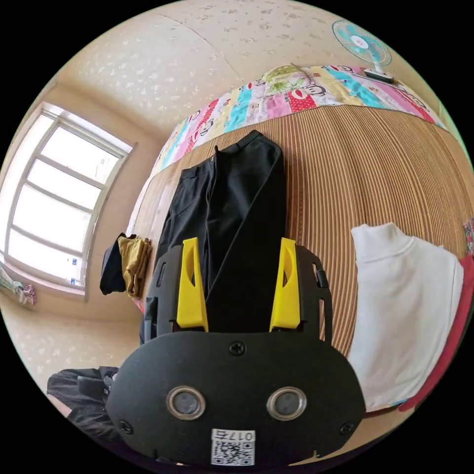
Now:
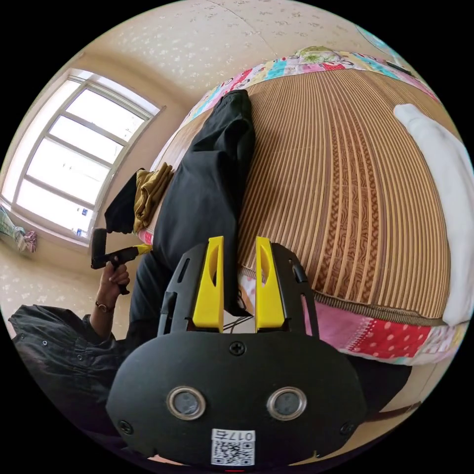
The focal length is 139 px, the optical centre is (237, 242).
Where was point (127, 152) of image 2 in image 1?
[106, 195]
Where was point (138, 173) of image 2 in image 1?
[119, 241]
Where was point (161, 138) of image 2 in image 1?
[137, 178]
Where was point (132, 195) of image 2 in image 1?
[119, 264]
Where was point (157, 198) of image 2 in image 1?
[142, 275]
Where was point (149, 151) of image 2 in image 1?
[127, 194]
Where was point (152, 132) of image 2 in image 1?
[128, 172]
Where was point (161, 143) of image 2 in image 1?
[138, 184]
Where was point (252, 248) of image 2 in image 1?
hidden
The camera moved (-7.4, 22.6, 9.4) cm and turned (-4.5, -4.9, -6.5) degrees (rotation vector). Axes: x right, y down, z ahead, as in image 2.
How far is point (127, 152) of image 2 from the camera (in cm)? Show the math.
Same point in image 1: (106, 195)
Lens distortion: too large to triangulate
Depth ≈ 98.0 cm
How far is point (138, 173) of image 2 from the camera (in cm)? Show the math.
Same point in image 1: (119, 241)
Lens distortion: too large to triangulate
Depth ≈ 54.8 cm
